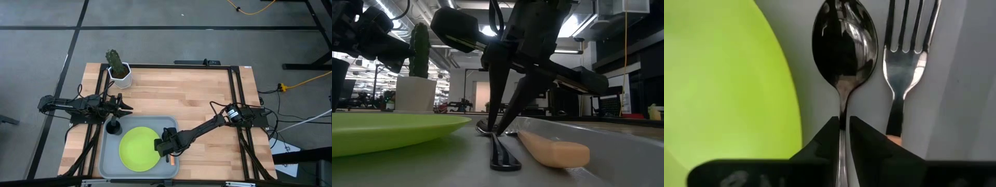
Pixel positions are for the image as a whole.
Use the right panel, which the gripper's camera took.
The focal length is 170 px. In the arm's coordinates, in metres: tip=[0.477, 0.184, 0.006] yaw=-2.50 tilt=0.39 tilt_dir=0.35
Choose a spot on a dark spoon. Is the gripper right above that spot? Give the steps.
Dark spoon: pixel (844, 47)
Where the gripper would land: (848, 119)
Error right in the picture ~ -0.002 m
Error up in the picture ~ 0.048 m
Picture right, in the arm's axes = (cos(yaw), sin(yaw)) = (cos(-2.50), sin(-2.50)) = (-0.801, -0.598)
Picture up, in the arm's axes = (-sin(yaw), cos(yaw)) = (0.598, -0.801)
Move = error right * picture right + error up * picture up = -0.002 * (-0.801, -0.598) + 0.048 * (0.598, -0.801) = (0.030, -0.037) m
New position = tip + move = (0.477, 0.184) + (0.030, -0.037) = (0.507, 0.147) m
Length of the move = sqrt(0.030**2 + (-0.037)**2) = 0.048 m
Lined up (within 0.02 m)? 0.048 >= 0.02, so no
